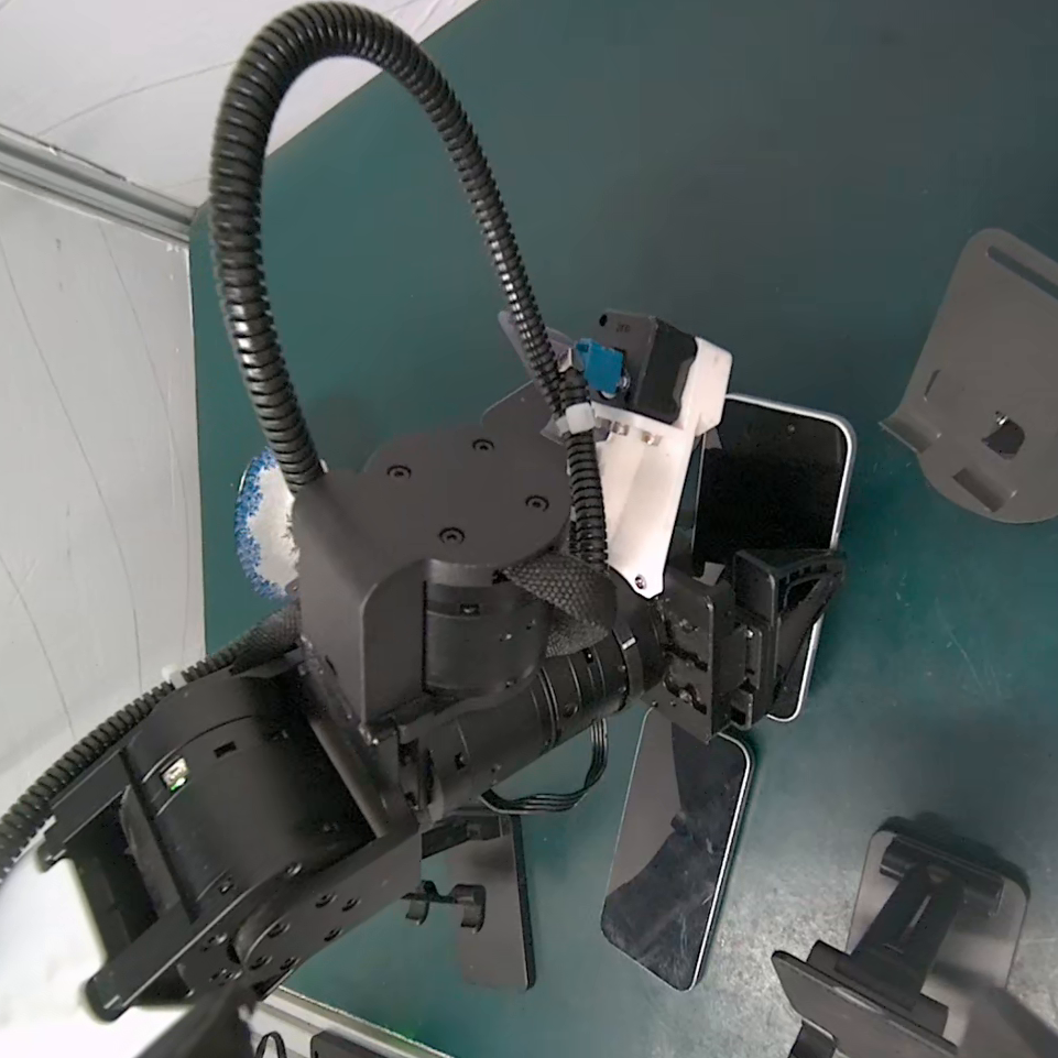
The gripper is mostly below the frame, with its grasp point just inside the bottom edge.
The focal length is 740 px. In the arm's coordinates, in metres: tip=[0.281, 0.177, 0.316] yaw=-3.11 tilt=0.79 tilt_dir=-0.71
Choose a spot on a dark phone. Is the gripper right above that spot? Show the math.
Dark phone: at (778, 454)
Going straight down, the gripper lands at: (1001, 763)
Error right in the picture: about -0.084 m
Error up in the picture: about 0.135 m
Picture right, in the arm's axes = (cos(yaw), sin(yaw)) = (cos(-3.11), sin(-3.11)) = (-1.000, -0.032)
Picture up, in the arm's axes = (-sin(yaw), cos(yaw)) = (0.032, -1.000)
Move = error right * picture right + error up * picture up = -0.084 * (-1.000, -0.032) + 0.135 * (0.032, -1.000) = (0.088, -0.132) m
New position = tip + move = (0.281, 0.177) + (0.088, -0.132) = (0.369, 0.045) m
Distance to move = sqrt(0.088^2 + (-0.132)^2) = 0.159 m
Lined up (within 0.02 m)? 0.159 >= 0.02, so no
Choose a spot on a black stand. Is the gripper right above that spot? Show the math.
Black stand: at (939, 907)
Going straight down, the gripper lands at: (1001, 763)
Error right in the picture: about -0.017 m
Error up in the picture: about -0.053 m
Picture right, in the arm's axes = (cos(yaw), sin(yaw)) = (cos(-3.11), sin(-3.11)) = (-1.000, -0.032)
Picture up, in the arm's axes = (-sin(yaw), cos(yaw)) = (0.032, -1.000)
Move = error right * picture right + error up * picture up = -0.017 * (-1.000, -0.032) + (-0.053) * (0.032, -1.000) = (0.015, 0.054) m
New position = tip + move = (0.281, 0.177) + (0.015, 0.054) = (0.296, 0.231) m
Distance to move = sqrt(0.015^2 + 0.054^2) = 0.056 m
Lined up (within 0.02 m)? 0.056 >= 0.02, so no
